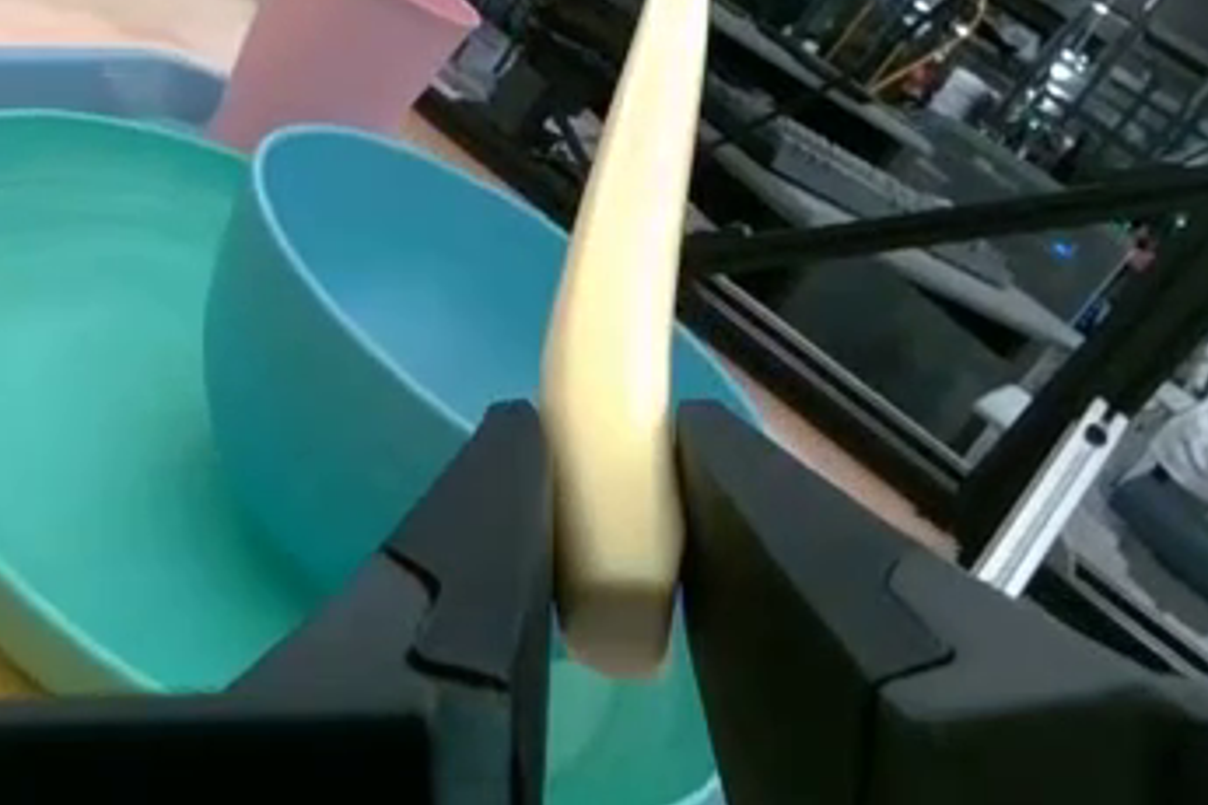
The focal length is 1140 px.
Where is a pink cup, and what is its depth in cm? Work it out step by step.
Pixel: (362, 22)
Opposite edges: (252, 19), (425, 86)
Apparent span = sqrt((425 - 252)**2 + (86 - 19)**2) = 186 px
Actual span ~ 6.9 cm
Depth = focal length * actual span / apparent span = 1140 * 6.9 / 186 = 42.3 cm
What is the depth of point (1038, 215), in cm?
58.8
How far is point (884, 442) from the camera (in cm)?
63.2
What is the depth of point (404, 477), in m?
0.200
